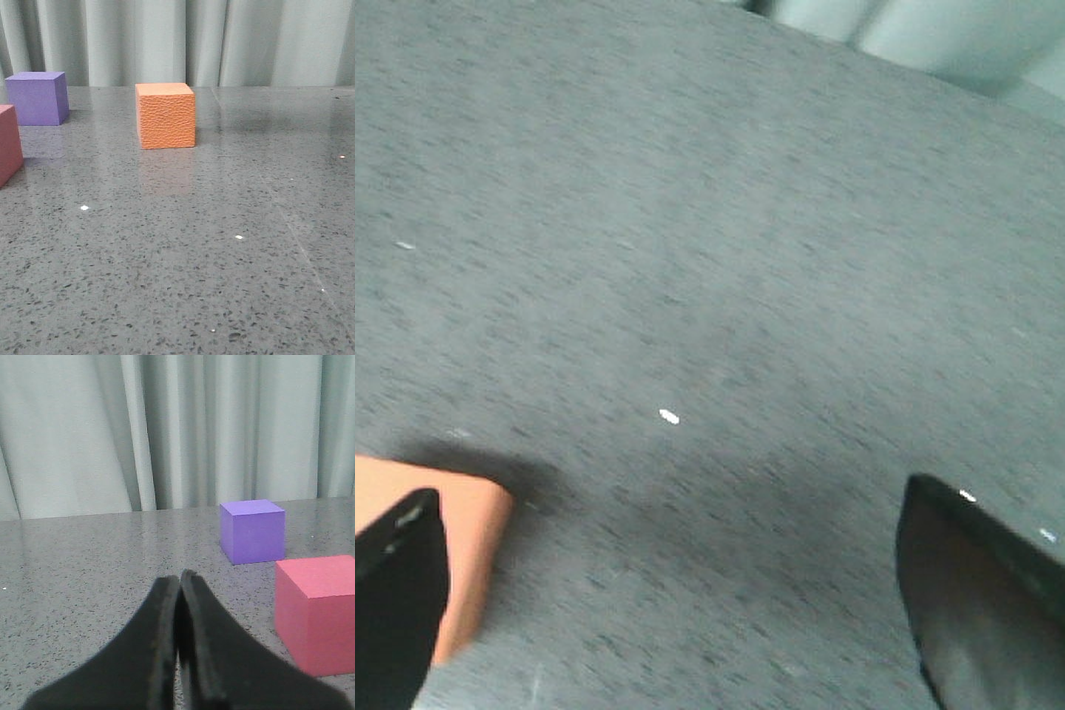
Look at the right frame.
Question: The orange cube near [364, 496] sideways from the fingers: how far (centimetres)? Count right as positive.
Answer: -10.8

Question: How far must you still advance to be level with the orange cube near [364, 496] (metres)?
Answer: 0.116

